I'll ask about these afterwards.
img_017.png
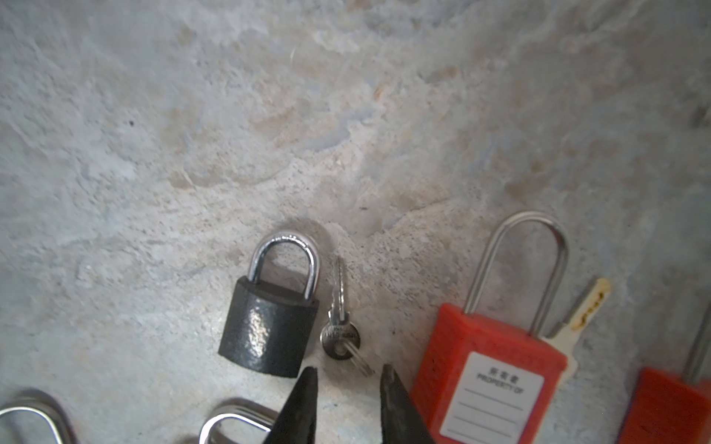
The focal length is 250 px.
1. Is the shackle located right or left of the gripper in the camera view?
right
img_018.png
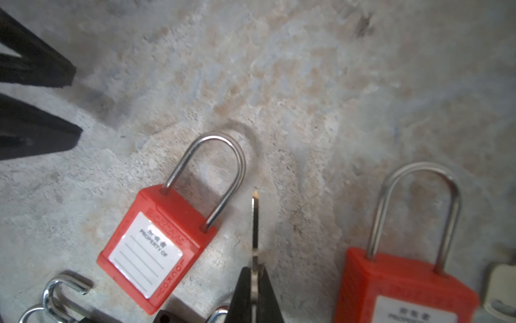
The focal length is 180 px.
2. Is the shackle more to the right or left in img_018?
right
